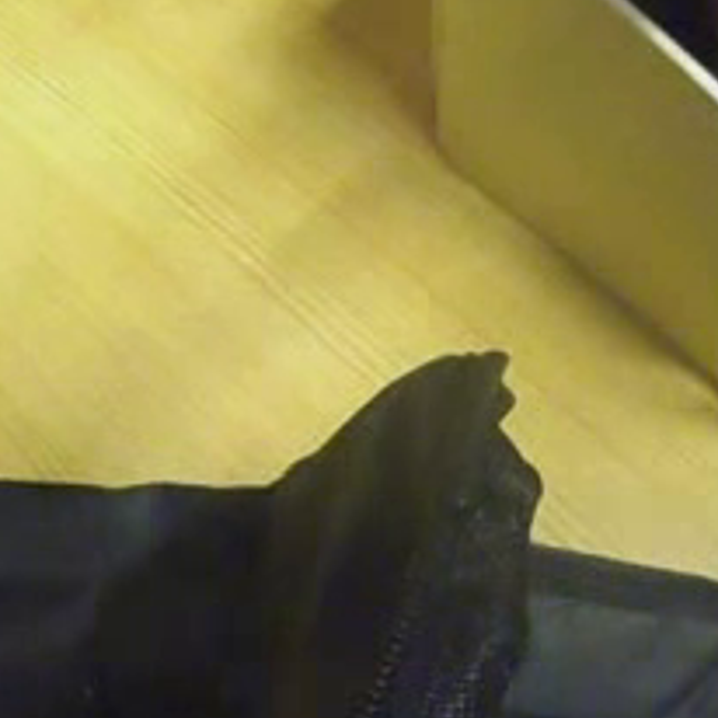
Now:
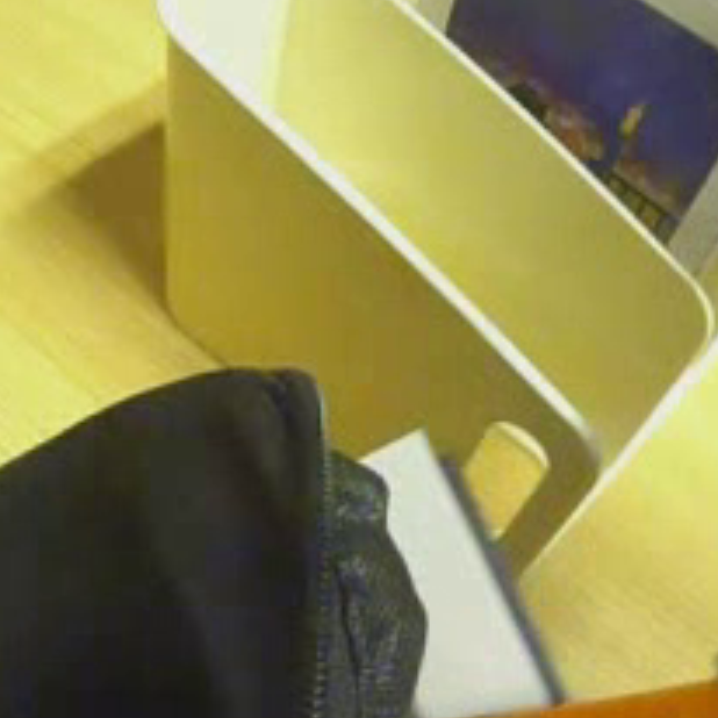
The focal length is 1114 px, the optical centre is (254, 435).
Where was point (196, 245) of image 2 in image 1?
[473, 86]
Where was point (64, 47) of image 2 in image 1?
out of view
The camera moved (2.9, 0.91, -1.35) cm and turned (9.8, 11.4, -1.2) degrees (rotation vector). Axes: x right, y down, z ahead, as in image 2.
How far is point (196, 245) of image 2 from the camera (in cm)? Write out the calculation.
Same point in image 1: (473, 86)
Lens distortion: too large to triangulate
Depth: about 47.3 cm
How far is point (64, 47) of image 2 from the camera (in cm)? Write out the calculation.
Same point in image 1: out of view, so can't triangulate
Depth: about 62.2 cm
